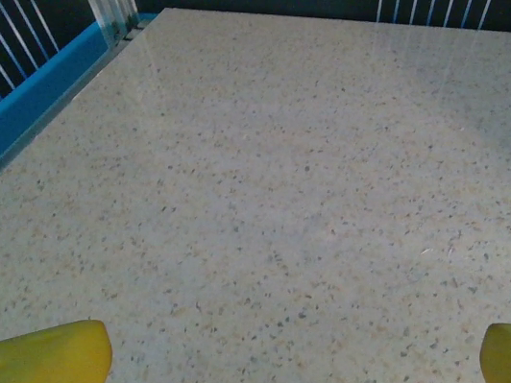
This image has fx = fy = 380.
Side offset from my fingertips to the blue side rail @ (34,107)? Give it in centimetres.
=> Left by 27.2 centimetres.
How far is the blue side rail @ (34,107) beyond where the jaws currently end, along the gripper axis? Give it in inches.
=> Roughly 12.5 inches.
